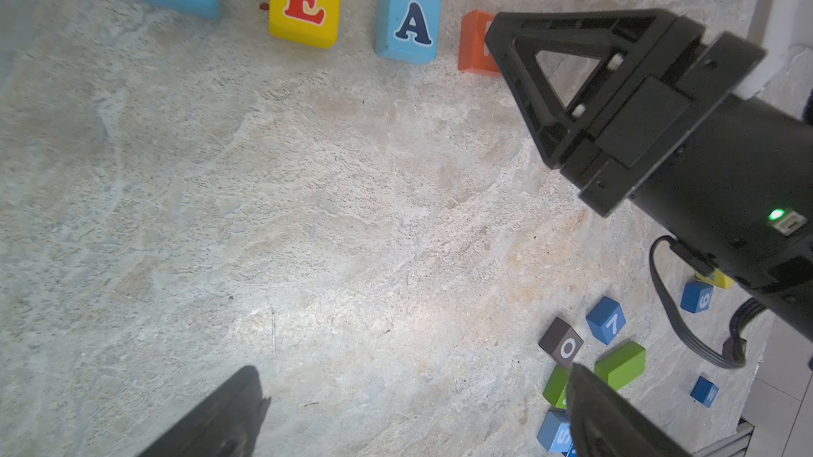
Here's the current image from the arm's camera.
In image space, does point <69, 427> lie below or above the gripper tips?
In the camera image, point <69, 427> is below the gripper tips.

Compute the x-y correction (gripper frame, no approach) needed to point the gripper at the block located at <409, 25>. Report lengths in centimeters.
To center the block located at <409, 25> on the tool axis, the gripper moves 0.4 cm to the left and 8.6 cm up.

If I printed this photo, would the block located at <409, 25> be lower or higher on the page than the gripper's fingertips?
The block located at <409, 25> is higher in the photo.

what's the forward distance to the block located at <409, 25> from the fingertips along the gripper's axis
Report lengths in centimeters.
The block located at <409, 25>: 11.7 cm.

